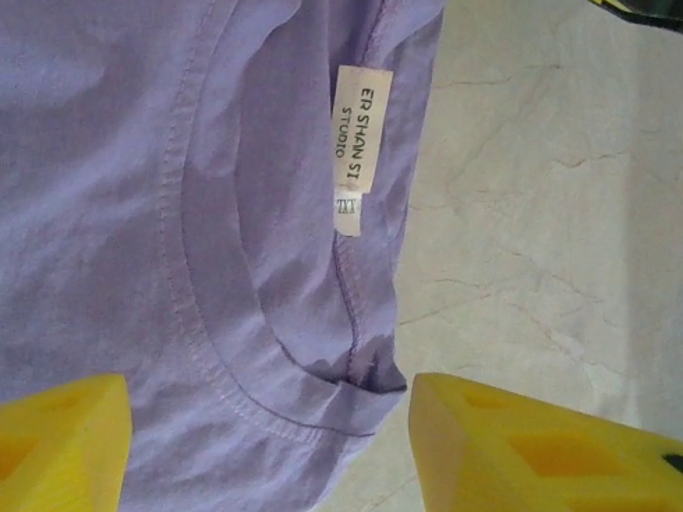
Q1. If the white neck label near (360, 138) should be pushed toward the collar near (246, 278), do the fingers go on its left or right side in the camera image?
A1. right

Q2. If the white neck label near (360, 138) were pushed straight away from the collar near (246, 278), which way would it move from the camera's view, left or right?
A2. right

